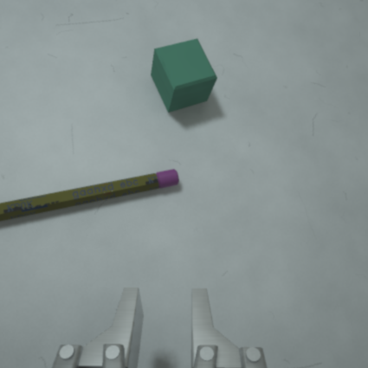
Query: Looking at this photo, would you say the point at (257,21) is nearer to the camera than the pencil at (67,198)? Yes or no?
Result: no
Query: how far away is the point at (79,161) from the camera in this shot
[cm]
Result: That's 19.3 cm.
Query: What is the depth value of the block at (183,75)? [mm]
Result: It's 193 mm away.
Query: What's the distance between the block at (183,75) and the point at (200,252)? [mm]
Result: Roughly 102 mm.
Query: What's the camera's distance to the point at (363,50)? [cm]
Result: I'd say 26.4 cm.
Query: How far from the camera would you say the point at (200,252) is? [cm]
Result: Around 18.9 cm.
